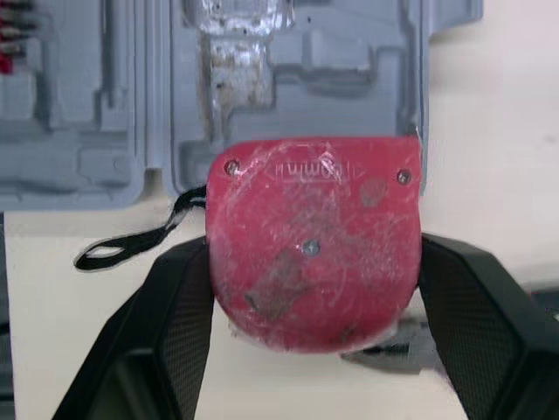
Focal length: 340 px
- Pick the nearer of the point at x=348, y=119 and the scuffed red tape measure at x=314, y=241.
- the scuffed red tape measure at x=314, y=241
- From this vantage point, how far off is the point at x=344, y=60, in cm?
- approximately 16cm
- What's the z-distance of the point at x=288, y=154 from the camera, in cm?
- approximately 9cm
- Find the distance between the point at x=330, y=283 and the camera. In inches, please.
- approximately 3in
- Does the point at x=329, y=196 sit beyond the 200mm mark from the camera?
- no
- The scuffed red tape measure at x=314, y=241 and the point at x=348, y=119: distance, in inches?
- approximately 4in
